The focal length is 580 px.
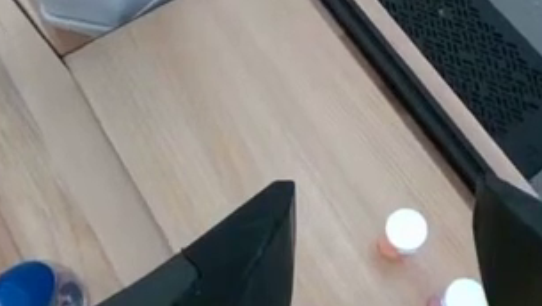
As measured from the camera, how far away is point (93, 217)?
482 mm

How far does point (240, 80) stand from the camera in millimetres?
463

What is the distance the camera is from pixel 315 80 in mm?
460

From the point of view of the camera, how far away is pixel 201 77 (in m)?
0.466

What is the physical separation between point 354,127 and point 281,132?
57mm

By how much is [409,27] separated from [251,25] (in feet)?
1.410

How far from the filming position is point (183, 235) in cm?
42.7

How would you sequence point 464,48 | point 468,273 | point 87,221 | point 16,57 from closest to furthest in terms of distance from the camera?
point 468,273
point 87,221
point 16,57
point 464,48

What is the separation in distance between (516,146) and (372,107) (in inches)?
15.95

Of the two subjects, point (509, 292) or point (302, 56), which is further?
point (302, 56)

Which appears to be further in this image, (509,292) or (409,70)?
(409,70)

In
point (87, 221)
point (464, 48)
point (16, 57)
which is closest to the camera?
point (87, 221)

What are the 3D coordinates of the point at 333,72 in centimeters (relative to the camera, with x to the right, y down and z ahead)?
(5.1, -6.6, 46.1)

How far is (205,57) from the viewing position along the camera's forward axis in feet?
1.545

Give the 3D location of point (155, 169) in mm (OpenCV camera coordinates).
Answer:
(-85, 12, 444)

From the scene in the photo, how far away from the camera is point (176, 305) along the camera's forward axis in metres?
0.063

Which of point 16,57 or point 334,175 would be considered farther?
point 16,57

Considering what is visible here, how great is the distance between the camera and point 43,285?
1.278ft

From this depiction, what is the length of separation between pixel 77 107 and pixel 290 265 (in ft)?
1.482

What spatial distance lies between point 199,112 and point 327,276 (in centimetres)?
15.8

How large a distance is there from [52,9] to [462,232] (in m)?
0.381

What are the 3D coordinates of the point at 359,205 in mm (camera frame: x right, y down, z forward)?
(67, 39, 427)

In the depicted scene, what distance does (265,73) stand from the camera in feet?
1.523
